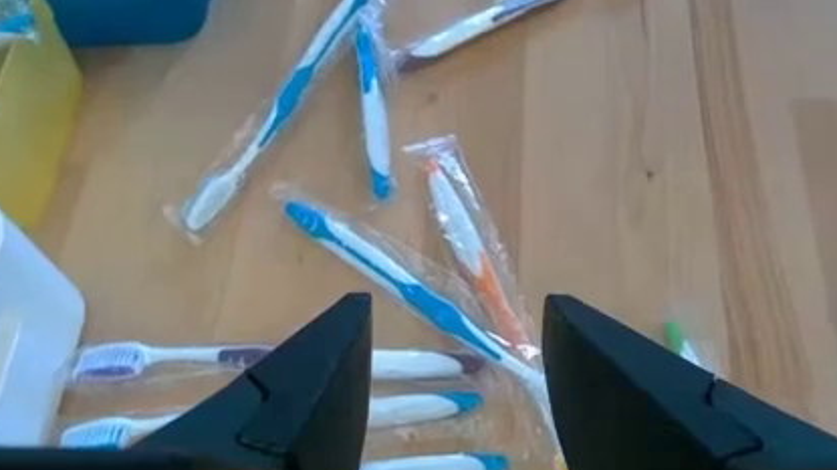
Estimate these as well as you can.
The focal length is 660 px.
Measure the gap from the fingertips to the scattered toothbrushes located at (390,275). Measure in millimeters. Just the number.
198
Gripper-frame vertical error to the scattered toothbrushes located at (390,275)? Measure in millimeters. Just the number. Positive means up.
-79
